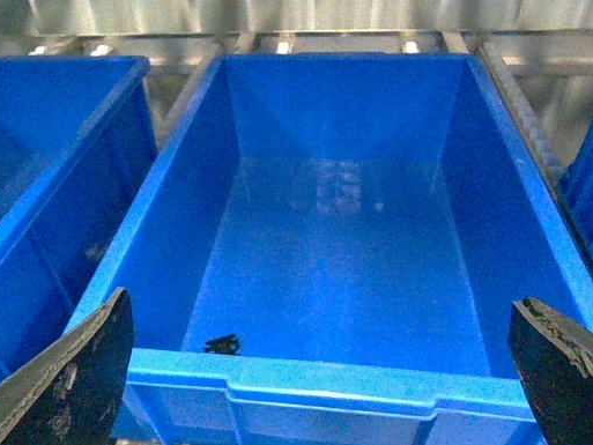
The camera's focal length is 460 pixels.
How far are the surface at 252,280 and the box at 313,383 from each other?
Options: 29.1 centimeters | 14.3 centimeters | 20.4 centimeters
29.1 centimeters

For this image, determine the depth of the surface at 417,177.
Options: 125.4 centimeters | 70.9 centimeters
70.9 centimeters

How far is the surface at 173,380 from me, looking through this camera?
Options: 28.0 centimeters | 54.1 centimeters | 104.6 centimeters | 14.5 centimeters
28.0 centimeters

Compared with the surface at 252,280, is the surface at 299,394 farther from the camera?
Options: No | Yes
No

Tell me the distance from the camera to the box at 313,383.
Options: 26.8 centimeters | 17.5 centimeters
26.8 centimeters

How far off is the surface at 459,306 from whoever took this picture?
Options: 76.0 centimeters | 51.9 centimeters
51.9 centimeters

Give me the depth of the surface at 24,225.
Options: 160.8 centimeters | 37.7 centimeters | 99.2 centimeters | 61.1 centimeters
37.7 centimeters

